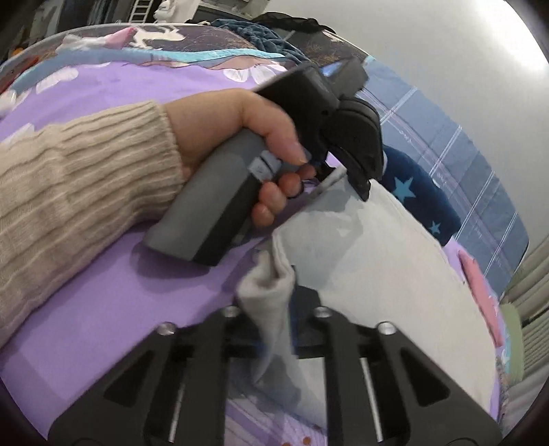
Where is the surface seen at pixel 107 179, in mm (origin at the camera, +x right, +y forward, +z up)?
(-78, 75, 18)

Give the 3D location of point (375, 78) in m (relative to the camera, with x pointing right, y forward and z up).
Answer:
(0.488, 0.772, 0.677)

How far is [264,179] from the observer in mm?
119

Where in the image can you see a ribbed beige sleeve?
(79, 172)

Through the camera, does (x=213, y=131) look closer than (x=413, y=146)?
Yes

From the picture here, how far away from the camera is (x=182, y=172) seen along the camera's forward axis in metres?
0.103

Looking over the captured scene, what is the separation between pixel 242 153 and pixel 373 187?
8.28 inches

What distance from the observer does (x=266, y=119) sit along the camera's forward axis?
10.7 centimetres

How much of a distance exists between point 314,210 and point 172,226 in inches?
4.31

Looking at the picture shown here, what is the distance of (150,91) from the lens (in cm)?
22.9

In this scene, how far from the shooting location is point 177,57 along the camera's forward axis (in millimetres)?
347

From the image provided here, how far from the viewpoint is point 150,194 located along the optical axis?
95mm

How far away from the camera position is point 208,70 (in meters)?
0.368

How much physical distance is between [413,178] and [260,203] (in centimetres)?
33.9

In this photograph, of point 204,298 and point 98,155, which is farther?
point 204,298

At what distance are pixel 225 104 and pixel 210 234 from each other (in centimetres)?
6.9

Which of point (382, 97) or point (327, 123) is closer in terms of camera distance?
point (327, 123)

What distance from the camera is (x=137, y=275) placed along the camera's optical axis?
0.292ft
